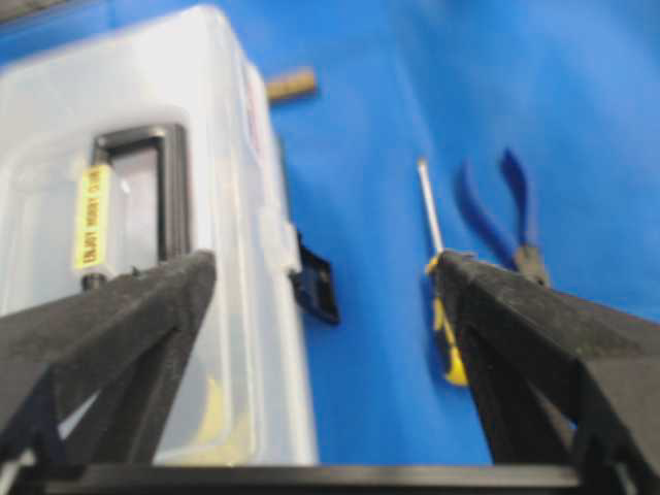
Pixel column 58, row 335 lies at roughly 10.1 cm from the camera.
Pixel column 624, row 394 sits 8.8 cm from the camera.
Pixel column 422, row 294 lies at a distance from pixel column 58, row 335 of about 36.3 cm.
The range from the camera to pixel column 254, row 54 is 61.0 cm.
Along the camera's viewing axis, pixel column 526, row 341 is 10.7 cm out.
